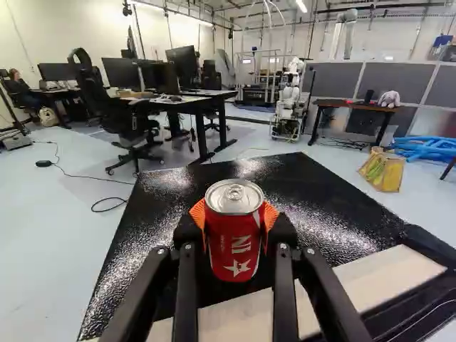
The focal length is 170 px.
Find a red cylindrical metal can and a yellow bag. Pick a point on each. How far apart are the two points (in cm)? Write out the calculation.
Red cylindrical metal can: at (235, 201), depth ≈ 15.8 cm
Yellow bag: at (382, 170), depth ≈ 169.0 cm
Gap in the image plane ≈ 148.7 cm
Depth gap = 169.0 - 15.8 = 153.2 cm
Distance = √(gap in the image plane² + depth gap²) = √(148.7² + 153.2²) = 213.5 cm
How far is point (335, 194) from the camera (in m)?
0.35
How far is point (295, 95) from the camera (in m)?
2.61
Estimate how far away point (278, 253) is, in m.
0.12
